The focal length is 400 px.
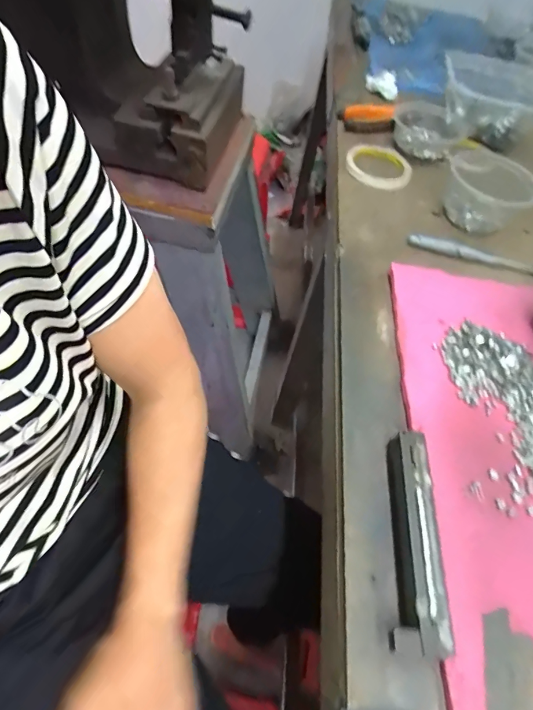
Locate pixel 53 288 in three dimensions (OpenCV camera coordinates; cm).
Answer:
(-12.3, -3.9, 23.1)

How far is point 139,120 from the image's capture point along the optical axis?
52.2 centimetres

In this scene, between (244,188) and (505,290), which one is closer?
(505,290)

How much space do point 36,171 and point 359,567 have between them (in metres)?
0.323

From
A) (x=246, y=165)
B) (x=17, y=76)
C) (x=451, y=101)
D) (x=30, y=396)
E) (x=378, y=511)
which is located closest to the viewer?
(x=17, y=76)

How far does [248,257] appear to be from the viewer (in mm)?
948

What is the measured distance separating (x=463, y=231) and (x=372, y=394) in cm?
29.6

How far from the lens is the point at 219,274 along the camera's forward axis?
0.658 meters

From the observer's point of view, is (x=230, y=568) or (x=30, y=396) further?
(x=230, y=568)

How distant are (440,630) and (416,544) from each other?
5.0 cm

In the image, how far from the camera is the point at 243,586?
49.7 cm

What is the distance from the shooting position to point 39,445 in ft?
0.798

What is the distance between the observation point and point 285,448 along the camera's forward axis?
1.080 metres

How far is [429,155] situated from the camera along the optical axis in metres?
0.604

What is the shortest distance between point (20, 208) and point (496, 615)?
1.270 feet

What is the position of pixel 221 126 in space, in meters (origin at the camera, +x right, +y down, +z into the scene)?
(-0.075, -0.378, 0.663)

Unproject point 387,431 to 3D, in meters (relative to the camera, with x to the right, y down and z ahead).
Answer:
(0.108, 0.068, 0.358)

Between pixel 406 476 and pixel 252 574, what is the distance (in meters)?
0.293

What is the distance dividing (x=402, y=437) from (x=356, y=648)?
0.152m

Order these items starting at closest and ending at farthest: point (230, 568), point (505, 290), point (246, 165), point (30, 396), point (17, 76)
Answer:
point (17, 76), point (30, 396), point (505, 290), point (230, 568), point (246, 165)

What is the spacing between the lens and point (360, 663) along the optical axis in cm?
26.0

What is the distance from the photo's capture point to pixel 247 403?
35.52 inches

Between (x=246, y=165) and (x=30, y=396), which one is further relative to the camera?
(x=246, y=165)
